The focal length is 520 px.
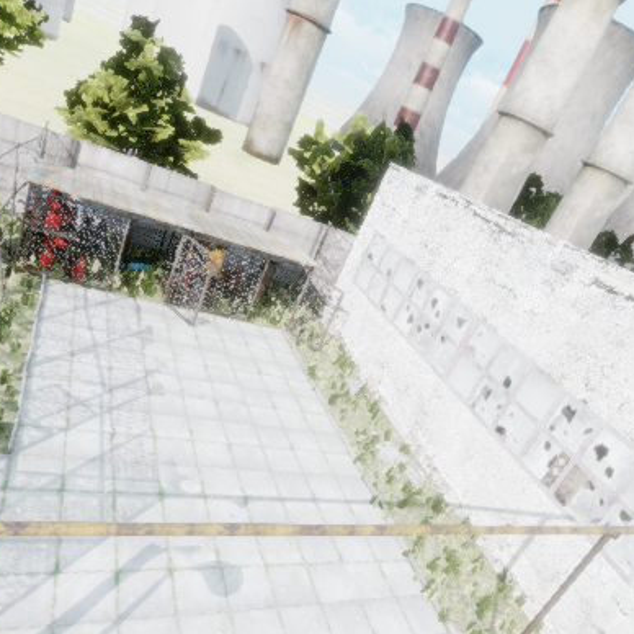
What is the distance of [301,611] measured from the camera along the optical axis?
1029 centimetres

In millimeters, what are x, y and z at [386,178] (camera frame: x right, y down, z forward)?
(3083, -5968, 23139)

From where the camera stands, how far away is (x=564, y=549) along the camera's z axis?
12173mm

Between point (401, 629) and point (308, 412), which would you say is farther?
point (308, 412)

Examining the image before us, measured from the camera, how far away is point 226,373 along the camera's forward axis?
695 inches

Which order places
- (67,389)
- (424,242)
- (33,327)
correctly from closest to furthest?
(67,389), (33,327), (424,242)

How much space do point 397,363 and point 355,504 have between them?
22.3 feet

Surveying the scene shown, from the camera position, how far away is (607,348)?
1244 cm

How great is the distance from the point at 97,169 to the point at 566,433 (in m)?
21.5

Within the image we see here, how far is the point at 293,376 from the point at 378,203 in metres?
8.97

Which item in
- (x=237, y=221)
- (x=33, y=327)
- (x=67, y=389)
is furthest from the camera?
(x=237, y=221)

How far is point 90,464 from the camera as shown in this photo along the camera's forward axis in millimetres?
11740

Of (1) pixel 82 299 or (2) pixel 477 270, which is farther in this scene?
(1) pixel 82 299

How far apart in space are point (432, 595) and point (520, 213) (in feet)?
87.6

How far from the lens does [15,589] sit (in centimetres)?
867

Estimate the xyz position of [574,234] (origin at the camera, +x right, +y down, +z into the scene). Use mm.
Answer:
(14792, -4672, 29632)

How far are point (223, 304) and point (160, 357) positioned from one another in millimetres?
5309

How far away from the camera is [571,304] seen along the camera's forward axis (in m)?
13.6

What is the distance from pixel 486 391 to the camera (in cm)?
2218

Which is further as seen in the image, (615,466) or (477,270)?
(615,466)

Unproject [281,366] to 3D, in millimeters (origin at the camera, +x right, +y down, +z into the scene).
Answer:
(-1284, 1918, 19675)

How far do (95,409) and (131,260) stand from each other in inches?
411

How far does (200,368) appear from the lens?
17270 mm
